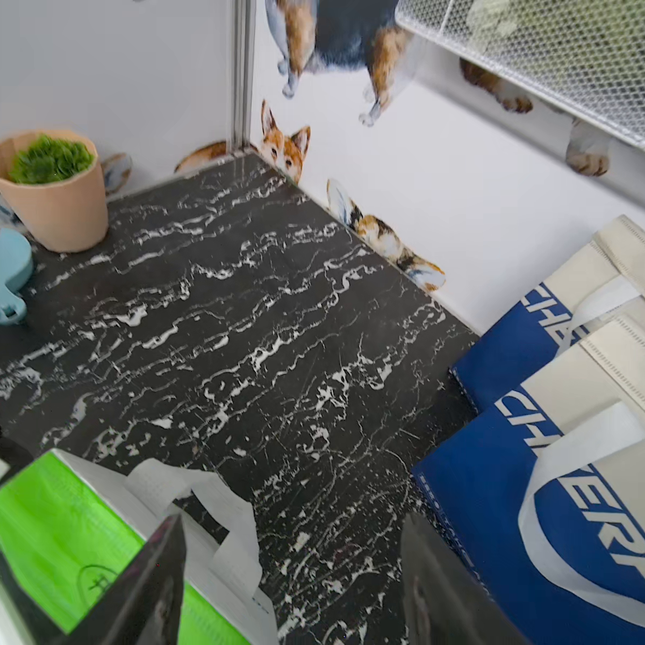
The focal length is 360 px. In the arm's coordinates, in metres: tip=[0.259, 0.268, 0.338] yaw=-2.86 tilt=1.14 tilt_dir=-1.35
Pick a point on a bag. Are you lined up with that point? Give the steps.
Bag: pixel (642, 529)
Where the gripper would land if it went straight down: (251, 607)
Error right in the image ≈ 0.265 m
Error up in the image ≈ 0.037 m
Image right, in the arm's axes = (cos(yaw), sin(yaw)) = (cos(-2.86), sin(-2.86)) = (-0.961, -0.278)
Image up, in the arm's axes = (-sin(yaw), cos(yaw)) = (0.278, -0.961)
Move = error right × image right + error up × image up = 0.265 × (-0.961, -0.278) + 0.037 × (0.278, -0.961) = (-0.244, -0.109) m
New position = tip + move = (0.259, 0.268) + (-0.244, -0.109) = (0.015, 0.159) m
Distance to move = √((-0.244)² + (-0.109)²) = 0.267 m
Lined up (within 0.02 m)? 0.267 ≥ 0.02, so no
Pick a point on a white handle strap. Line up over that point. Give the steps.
White handle strap: pixel (564, 455)
Where the gripper would land if it went straight down: (251, 607)
Error right in the image ≈ 0.220 m
Error up in the image ≈ 0.081 m
Image right, in the arm's axes = (cos(yaw), sin(yaw)) = (cos(-2.86), sin(-2.86)) = (-0.961, -0.278)
Image up, in the arm's axes = (-sin(yaw), cos(yaw)) = (0.278, -0.961)
Move = error right × image right + error up × image up = 0.220 × (-0.961, -0.278) + 0.081 × (0.278, -0.961) = (-0.189, -0.139) m
New position = tip + move = (0.259, 0.268) + (-0.189, -0.139) = (0.070, 0.129) m
Distance to move = √((-0.189)² + (-0.139)²) = 0.235 m
Lined up already (within 0.02 m)? 0.235 ≥ 0.02, so no
